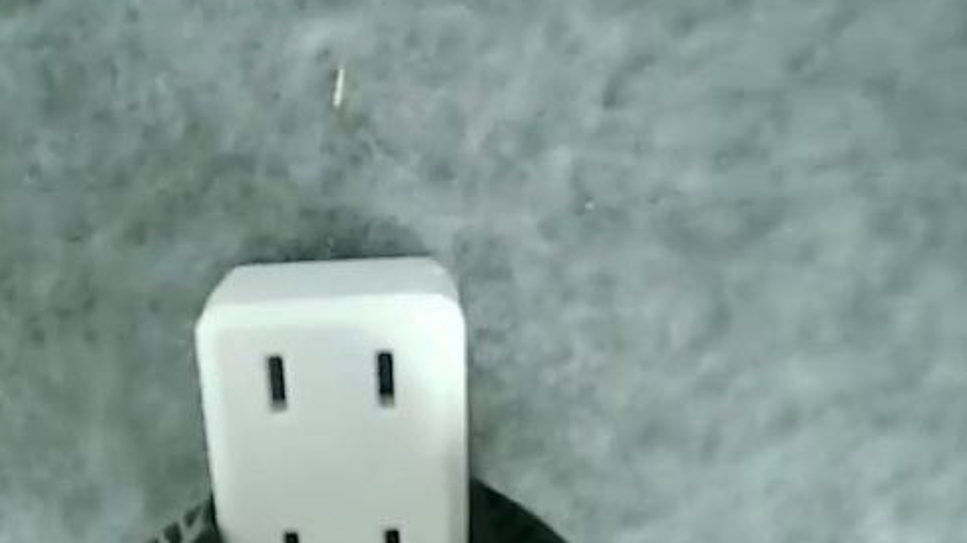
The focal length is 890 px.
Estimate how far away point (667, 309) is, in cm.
12.0
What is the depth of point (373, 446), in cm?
10.5
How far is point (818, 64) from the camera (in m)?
0.108
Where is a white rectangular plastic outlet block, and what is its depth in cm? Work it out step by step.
Pixel: (333, 364)
Edge pixels: (212, 482), (467, 469)
Apparent size = sqrt((467 - 212)^2 + (482 - 469)^2) = 255 px
Real size ≈ 3.1 cm
Distance = focal length * real size / apparent size = 890 * 3.1 / 255 = 10.8 cm
